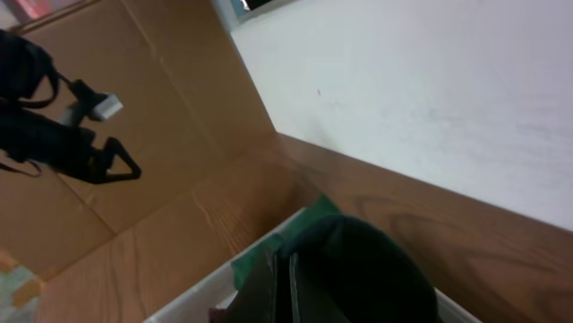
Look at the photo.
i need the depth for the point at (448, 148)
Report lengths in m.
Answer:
0.440
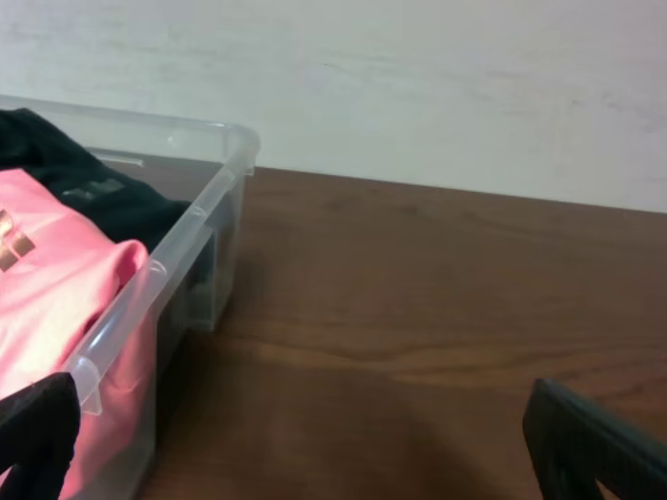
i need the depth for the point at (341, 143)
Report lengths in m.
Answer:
0.596
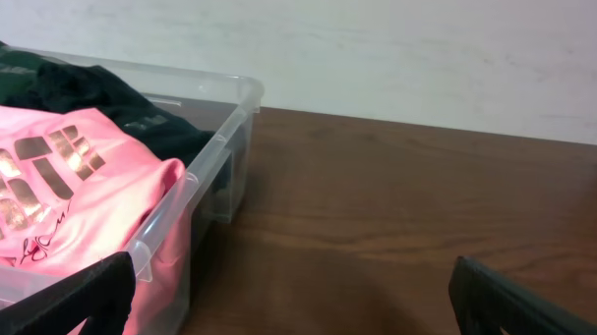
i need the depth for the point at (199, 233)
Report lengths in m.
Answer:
0.312
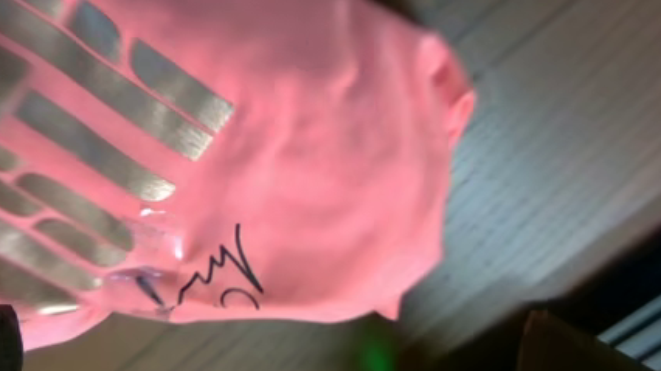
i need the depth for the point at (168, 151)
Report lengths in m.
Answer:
0.127
